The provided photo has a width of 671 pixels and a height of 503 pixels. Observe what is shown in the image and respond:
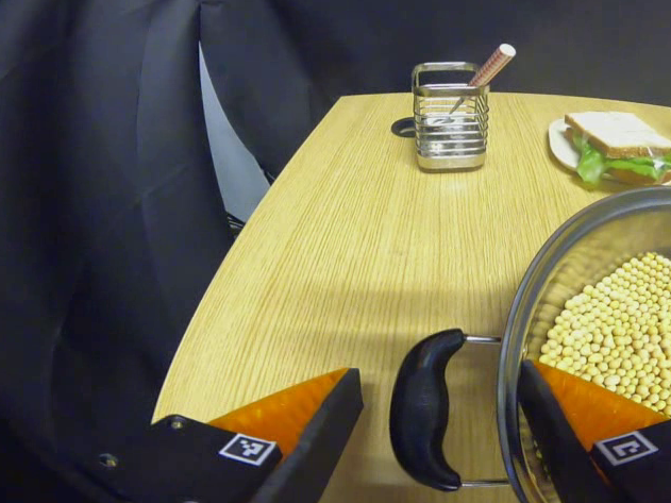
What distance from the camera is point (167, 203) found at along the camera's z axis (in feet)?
1.86

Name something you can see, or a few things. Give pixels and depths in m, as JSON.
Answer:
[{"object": "table", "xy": [348, 249], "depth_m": 0.258}]

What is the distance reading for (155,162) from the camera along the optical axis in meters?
0.52

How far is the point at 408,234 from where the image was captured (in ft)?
0.83

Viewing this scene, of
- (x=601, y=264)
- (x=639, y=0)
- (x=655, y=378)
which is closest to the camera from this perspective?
(x=655, y=378)

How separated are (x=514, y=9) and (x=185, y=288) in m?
0.85

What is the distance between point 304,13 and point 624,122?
0.60 m

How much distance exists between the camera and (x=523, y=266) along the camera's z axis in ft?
0.68

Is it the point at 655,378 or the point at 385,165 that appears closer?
the point at 655,378

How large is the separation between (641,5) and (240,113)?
804 millimetres

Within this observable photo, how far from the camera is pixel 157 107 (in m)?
0.48

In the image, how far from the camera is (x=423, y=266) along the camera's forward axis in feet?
0.75

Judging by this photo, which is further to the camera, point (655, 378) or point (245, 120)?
point (245, 120)

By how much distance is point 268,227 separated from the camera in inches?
11.82

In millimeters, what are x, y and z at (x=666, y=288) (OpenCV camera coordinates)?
(206, 38, 141)

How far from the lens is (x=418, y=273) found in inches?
8.90

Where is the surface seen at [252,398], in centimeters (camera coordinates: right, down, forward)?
(-5.5, 9.9, 18.4)

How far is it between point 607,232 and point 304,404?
186 millimetres
